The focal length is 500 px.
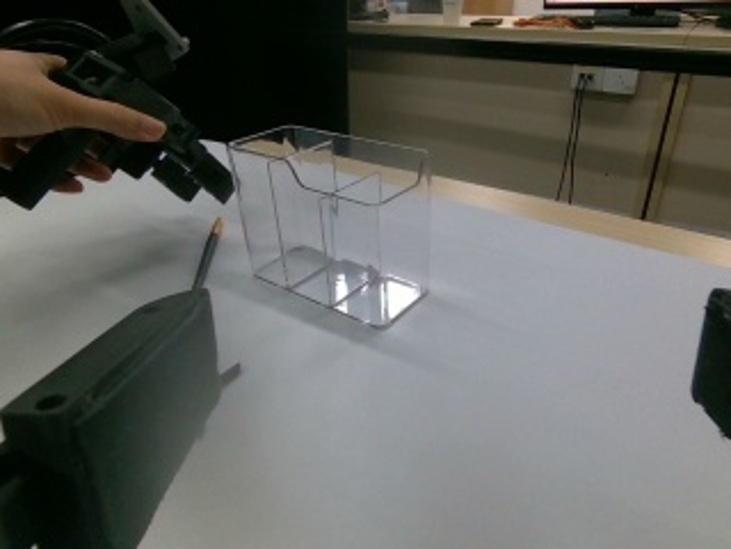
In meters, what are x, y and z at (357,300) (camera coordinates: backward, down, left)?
(-0.317, 0.017, 0.004)

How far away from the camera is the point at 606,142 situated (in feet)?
4.54

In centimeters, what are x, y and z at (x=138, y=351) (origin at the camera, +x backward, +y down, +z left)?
(-7.0, 1.0, 3.1)

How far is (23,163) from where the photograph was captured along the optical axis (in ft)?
1.14

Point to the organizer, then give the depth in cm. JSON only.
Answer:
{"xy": [330, 223], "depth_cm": 29.8}

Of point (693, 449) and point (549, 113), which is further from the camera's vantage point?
point (549, 113)

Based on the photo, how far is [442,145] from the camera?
1694 mm

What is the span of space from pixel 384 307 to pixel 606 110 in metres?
1.33

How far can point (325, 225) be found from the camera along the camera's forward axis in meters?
0.30

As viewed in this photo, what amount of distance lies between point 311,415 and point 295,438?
0.051 feet

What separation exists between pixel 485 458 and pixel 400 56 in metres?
1.64

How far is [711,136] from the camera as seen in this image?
4.072 feet

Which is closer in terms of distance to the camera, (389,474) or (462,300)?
(389,474)

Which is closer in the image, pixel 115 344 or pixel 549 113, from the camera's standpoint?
pixel 115 344

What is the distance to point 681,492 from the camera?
7.93 inches

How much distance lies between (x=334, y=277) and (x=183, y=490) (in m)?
0.15

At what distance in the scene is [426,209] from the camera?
0.31 meters

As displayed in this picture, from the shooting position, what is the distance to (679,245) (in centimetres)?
42.7
